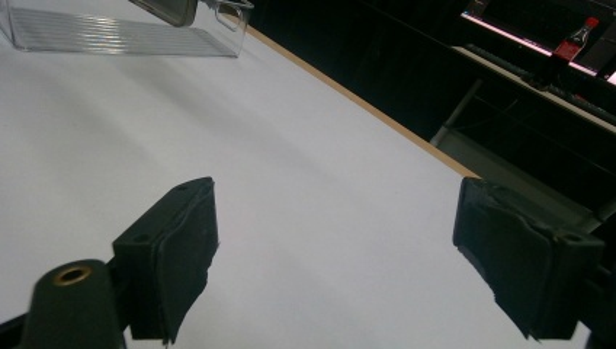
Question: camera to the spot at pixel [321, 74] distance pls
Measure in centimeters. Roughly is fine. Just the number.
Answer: 61

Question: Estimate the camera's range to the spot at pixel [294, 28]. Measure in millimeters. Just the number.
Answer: 1577

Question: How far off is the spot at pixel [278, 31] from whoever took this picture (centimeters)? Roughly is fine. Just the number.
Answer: 161

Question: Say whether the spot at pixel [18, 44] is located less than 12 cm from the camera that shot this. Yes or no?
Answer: No

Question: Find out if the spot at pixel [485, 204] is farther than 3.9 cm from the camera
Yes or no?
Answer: Yes

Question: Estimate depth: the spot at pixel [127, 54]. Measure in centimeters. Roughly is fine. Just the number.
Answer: 34

